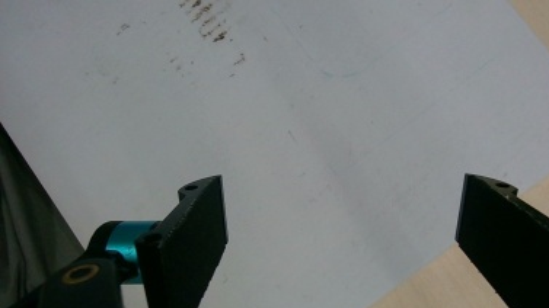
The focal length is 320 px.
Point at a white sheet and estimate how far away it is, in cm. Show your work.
Position in the image: (337, 100)
Edge pixels: (37, 173), (546, 173)
Apparent span = 546 - 37 = 509 px
Physical span: about 52.4 cm
Distance = focal length * physical span / apparent span = 320 * 52.4 / 509 = 32.9 cm
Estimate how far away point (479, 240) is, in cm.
9.2
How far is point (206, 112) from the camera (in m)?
0.33
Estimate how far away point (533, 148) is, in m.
0.32
